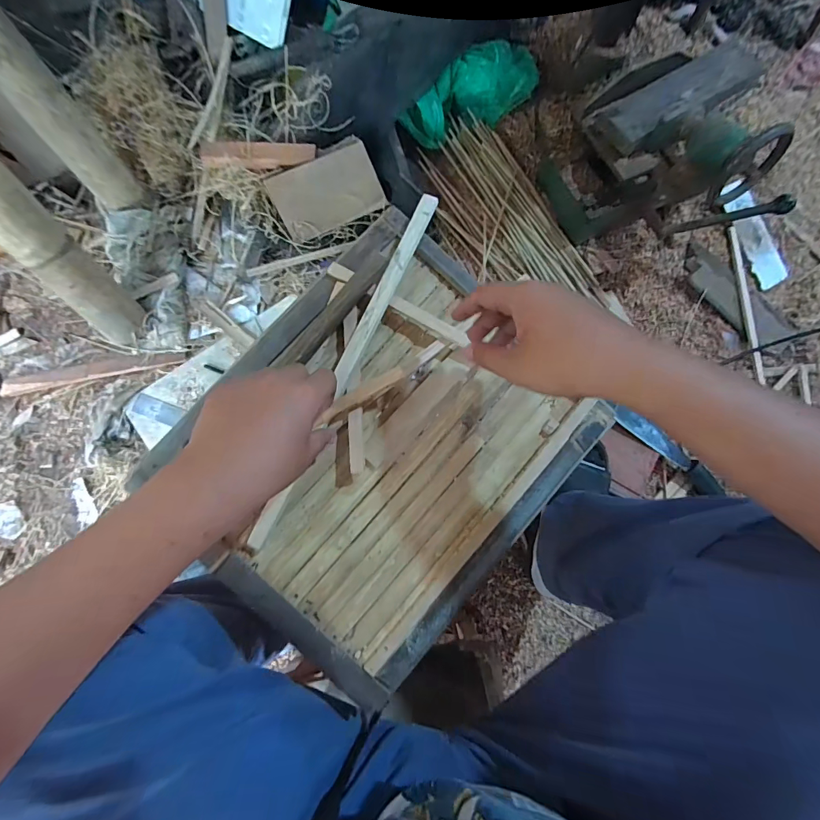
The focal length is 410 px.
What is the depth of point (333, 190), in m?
0.778
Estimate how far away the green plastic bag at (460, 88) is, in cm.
81.1
